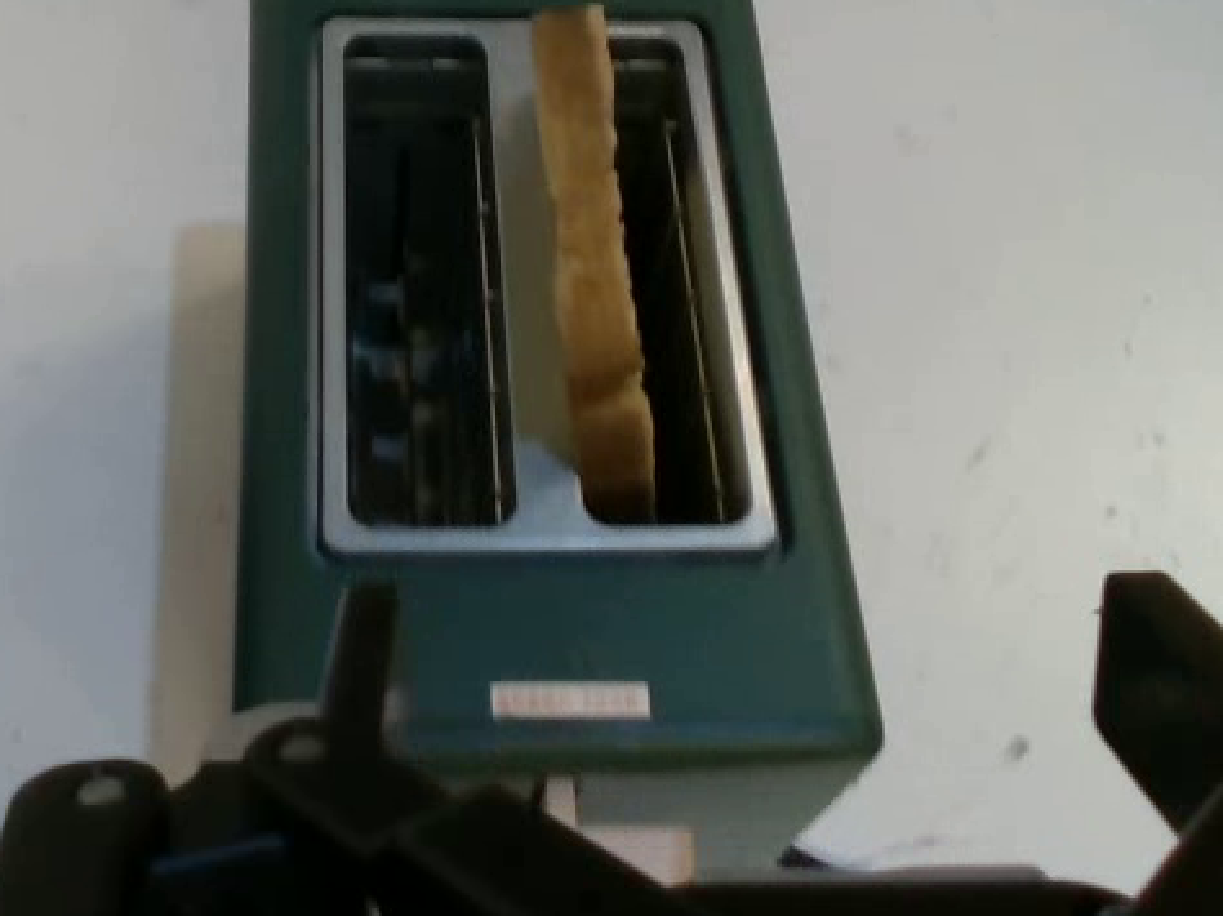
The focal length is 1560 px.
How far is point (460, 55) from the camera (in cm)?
38.6
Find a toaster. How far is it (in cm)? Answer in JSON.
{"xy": [550, 690], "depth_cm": 29.8}
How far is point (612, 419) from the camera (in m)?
0.312
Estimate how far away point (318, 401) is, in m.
0.328
